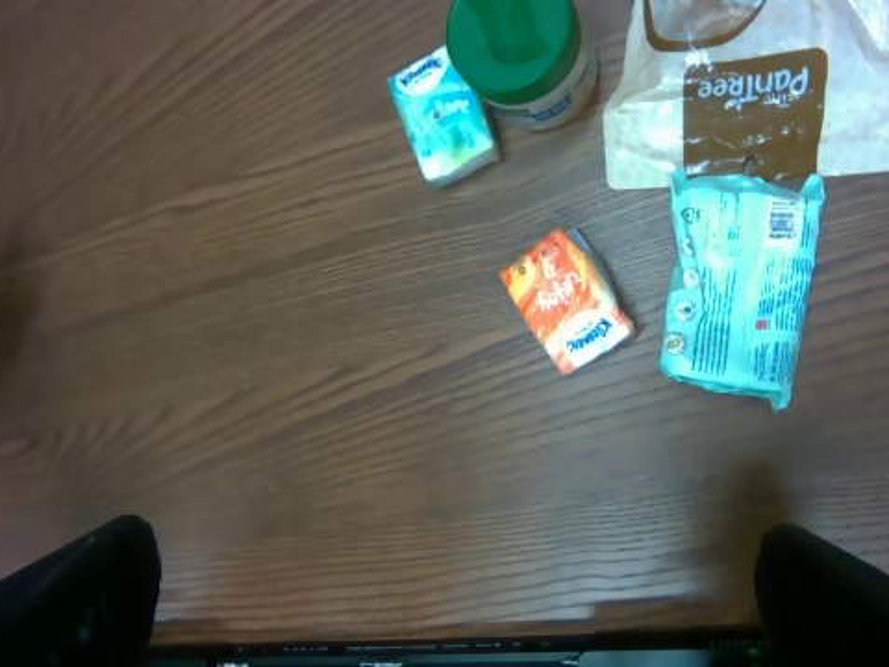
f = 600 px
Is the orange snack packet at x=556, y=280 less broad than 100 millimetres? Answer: yes
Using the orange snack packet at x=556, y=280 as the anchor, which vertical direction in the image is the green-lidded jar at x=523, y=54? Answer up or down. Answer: up
